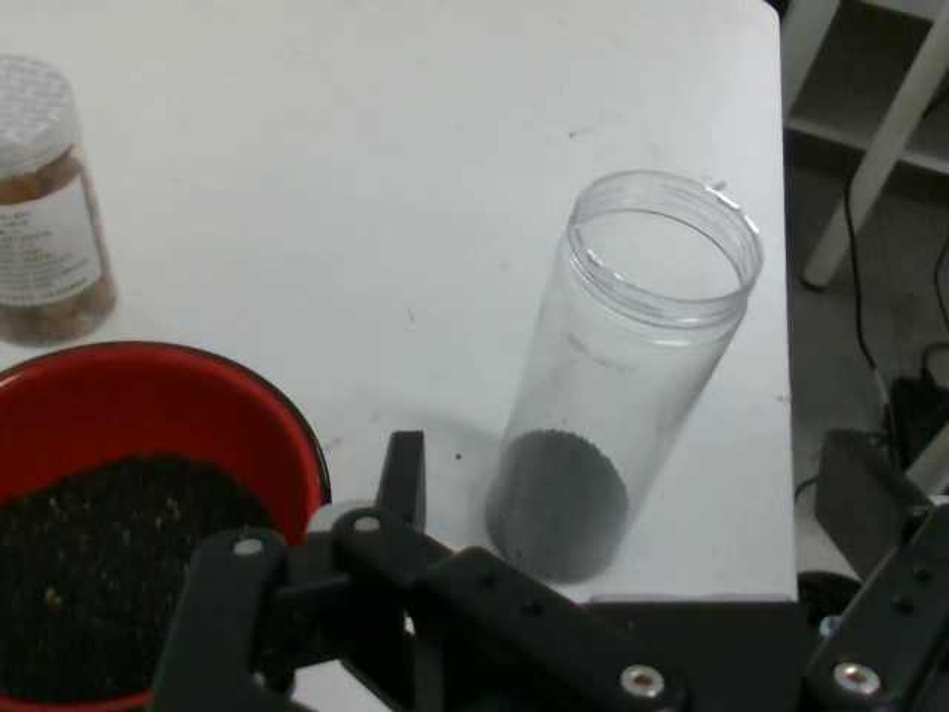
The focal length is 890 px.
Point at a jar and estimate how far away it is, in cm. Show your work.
Position in the image: (657, 266)
Edge pixels: (531, 348), (692, 406)
Size in pixels = sqrt((692 - 531)^2 + (406 - 348)^2) = 171 px
Actual size: about 5.9 cm
Distance from the camera = focal length * actual size / size in pixels = 890 * 5.9 / 171 = 30.7 cm
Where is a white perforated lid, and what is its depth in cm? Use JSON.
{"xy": [37, 111], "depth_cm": 37.1}
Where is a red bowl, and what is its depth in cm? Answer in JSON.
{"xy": [86, 407], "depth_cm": 37.6}
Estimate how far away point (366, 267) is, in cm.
50.8
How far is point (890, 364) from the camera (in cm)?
126.9
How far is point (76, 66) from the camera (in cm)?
58.9
